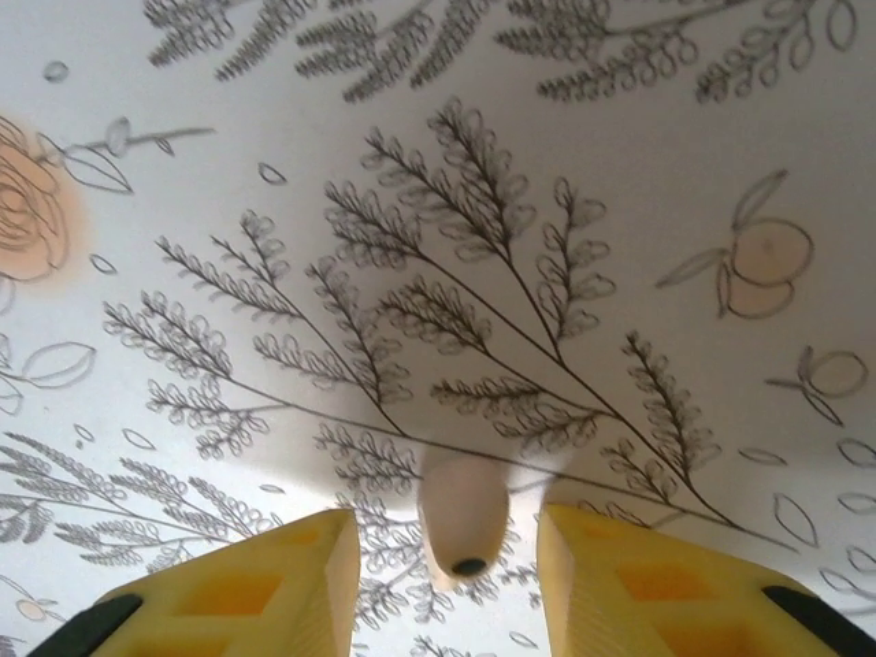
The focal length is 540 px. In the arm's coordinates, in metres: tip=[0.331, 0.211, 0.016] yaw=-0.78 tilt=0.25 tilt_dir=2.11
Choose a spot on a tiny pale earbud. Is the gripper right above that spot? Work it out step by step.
Tiny pale earbud: at (466, 520)
Where the gripper would land: (448, 531)
Error right in the picture ≈ 0.004 m
Error up in the picture ≈ 0.008 m
Picture right, in the arm's axes = (cos(yaw), sin(yaw)) = (cos(-0.78), sin(-0.78)) = (0.711, -0.703)
Picture up, in the arm's axes = (-sin(yaw), cos(yaw)) = (0.703, 0.711)
Move = error right × picture right + error up × picture up = 0.004 × (0.711, -0.703) + 0.008 × (0.703, 0.711) = (0.008, 0.003) m
New position = tip + move = (0.331, 0.211) + (0.008, 0.003) = (0.339, 0.214) m
Distance to move = √(0.008² + 0.003²) = 0.009 m
Lined up (within 0.02 m)? 0.009 < 0.02, so yes
